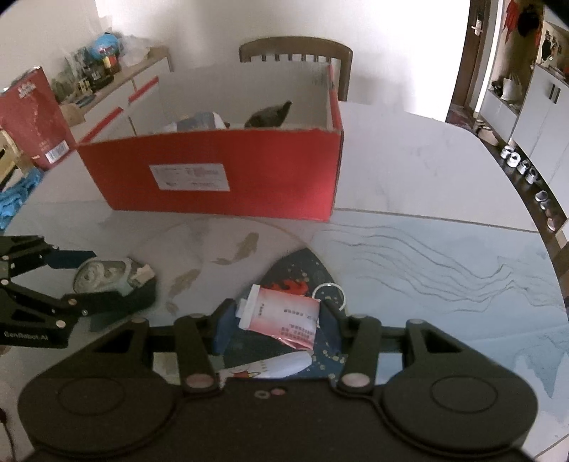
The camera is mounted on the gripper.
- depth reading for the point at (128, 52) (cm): 77.5
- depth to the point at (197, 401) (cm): 4.9
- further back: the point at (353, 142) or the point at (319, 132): point at (353, 142)
